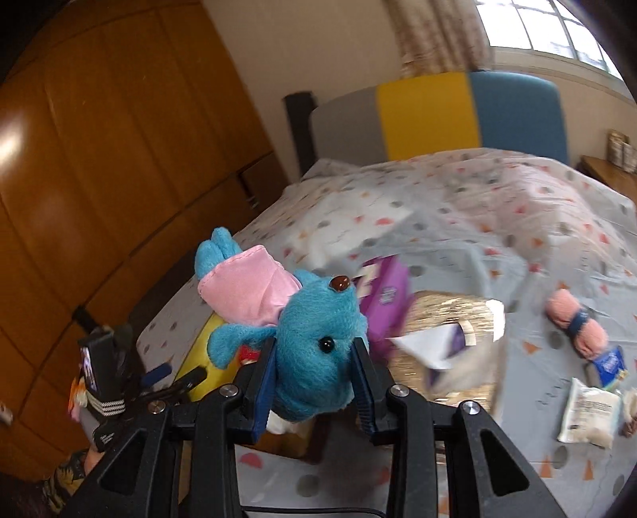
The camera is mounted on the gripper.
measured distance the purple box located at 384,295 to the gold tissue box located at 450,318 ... 3 inches
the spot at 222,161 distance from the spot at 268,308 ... 55 inches
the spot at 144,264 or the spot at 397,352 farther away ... The spot at 144,264
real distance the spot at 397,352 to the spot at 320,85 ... 54 inches
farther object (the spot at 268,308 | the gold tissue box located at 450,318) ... The gold tissue box located at 450,318
